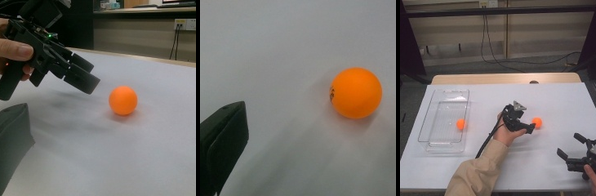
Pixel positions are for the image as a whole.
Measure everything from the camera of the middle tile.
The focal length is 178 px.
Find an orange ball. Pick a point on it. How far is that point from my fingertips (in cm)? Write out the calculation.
Where the fingertips would meet: at (321, 109), depth ≈ 11.4 cm
Orange ball: at (356, 93), depth ≈ 12.4 cm
Ahead = object depth − fingertip depth = 12.4 − 11.4 = 1.0 cm
Right of the fingertips ≈ 2.6 cm
Down from the fingertips ≈ -1.1 cm
Straight-line distance = √(ahead² + right² + down²) = √(1.0² + 2.6² + (-1.1)²) = 3.0 cm
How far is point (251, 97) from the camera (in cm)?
15.2
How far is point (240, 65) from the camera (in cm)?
17.1
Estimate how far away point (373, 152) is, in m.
0.137
